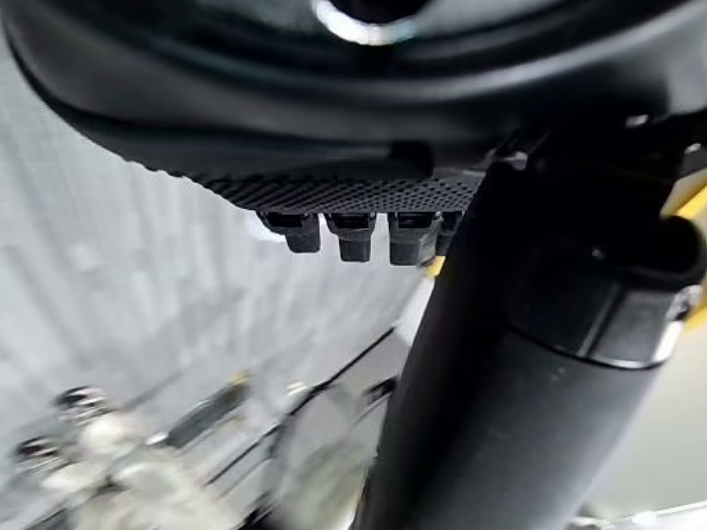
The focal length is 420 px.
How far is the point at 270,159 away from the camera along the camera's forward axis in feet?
0.218

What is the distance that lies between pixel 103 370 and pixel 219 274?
14.97 inches

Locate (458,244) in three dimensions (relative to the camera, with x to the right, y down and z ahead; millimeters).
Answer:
(17, -3, 67)

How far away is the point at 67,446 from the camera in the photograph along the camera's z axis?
1.172 m

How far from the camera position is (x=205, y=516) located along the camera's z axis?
1.080 meters

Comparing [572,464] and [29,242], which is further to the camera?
[29,242]

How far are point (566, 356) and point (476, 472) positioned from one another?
0.028 meters

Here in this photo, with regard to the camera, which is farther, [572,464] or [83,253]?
[83,253]

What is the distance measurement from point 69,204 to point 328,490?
0.792 meters

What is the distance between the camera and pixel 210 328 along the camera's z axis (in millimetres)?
1374

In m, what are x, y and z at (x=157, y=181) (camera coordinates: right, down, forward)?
(-0.406, -0.170, 0.925)

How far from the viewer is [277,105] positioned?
0.058m

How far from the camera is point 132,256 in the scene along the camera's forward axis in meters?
0.997

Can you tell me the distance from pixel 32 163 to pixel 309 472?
2.407 feet

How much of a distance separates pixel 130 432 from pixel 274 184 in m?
1.289

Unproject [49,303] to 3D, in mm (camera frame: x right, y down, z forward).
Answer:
(-630, 84, 923)

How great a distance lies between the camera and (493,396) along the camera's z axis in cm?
6.3

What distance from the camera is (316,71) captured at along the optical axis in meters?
0.054

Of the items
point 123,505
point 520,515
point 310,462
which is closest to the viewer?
point 520,515

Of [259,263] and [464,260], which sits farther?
[259,263]

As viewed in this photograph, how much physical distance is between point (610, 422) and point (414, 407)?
0.032 meters

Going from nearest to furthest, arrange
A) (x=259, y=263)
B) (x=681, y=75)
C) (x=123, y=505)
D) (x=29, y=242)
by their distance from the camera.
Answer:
1. (x=681, y=75)
2. (x=29, y=242)
3. (x=123, y=505)
4. (x=259, y=263)

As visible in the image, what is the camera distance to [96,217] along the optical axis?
34.71 inches
